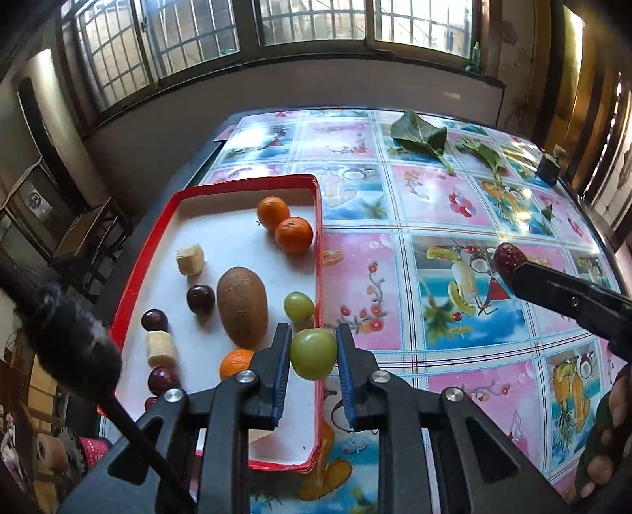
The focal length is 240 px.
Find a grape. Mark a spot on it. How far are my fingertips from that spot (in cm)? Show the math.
Where the fingertips would meet: pixel (313, 330), depth ≈ 13.1 cm
Grape: pixel (297, 304), depth ≈ 18.4 cm
Ahead = object depth - fingertip depth = 18.4 - 13.1 = 5.3 cm
Right of the fingertips ≈ -1.2 cm
Down from the fingertips ≈ -0.7 cm
Total distance = sqrt(ahead^2 + right^2 + down^2) = sqrt(5.3^2 + (-1.2)^2 + (-0.7)^2) = 5.5 cm
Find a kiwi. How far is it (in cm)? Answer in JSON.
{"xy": [242, 302], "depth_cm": 16.5}
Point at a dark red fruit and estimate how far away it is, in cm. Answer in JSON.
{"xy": [508, 256], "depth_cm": 10.4}
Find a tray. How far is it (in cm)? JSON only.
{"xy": [216, 216], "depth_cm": 28.2}
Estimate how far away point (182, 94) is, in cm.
90.3
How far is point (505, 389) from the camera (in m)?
0.139
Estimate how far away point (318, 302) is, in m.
0.175
